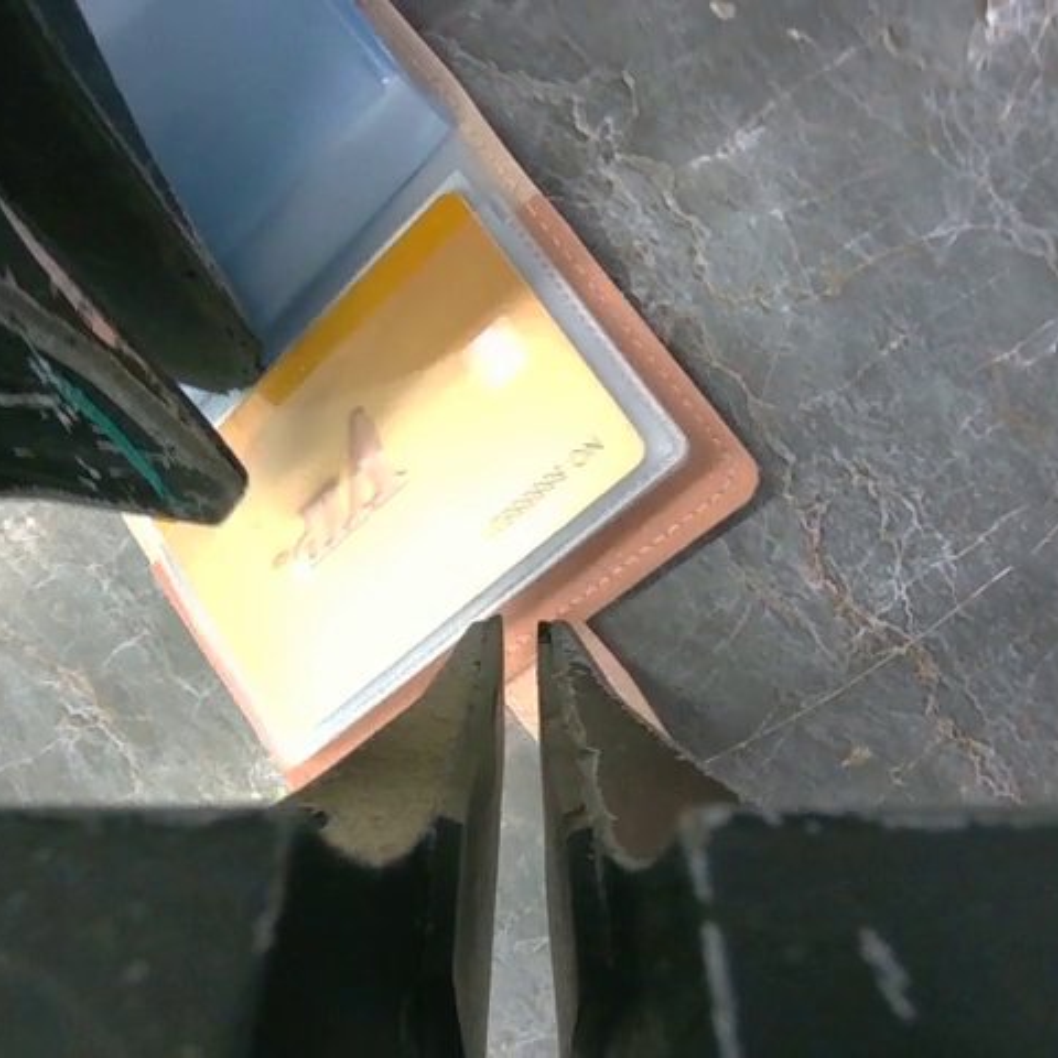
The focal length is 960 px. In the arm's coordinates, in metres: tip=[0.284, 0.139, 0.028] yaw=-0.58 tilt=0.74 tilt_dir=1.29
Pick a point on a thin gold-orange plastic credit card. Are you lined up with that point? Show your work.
Thin gold-orange plastic credit card: pixel (433, 435)
Spot straight below the gripper: (538, 617)
Offset right in the picture: about -0.018 m
Offset up in the picture: about 0.030 m
Picture right, in the arm's axes = (cos(yaw), sin(yaw)) = (cos(-0.58), sin(-0.58)) = (0.836, -0.548)
Picture up, in the arm's axes = (-sin(yaw), cos(yaw)) = (0.548, 0.836)
Move = offset right * picture right + offset up * picture up = -0.018 * (0.836, -0.548) + 0.030 * (0.548, 0.836) = (0.001, 0.035) m
Goal = tip + move = (0.284, 0.139) + (0.001, 0.035) = (0.285, 0.174) m
Length of the move = sqrt(0.001^2 + 0.035^2) = 0.035 m
Lined up (within 0.02 m)? 0.035 >= 0.02, so no
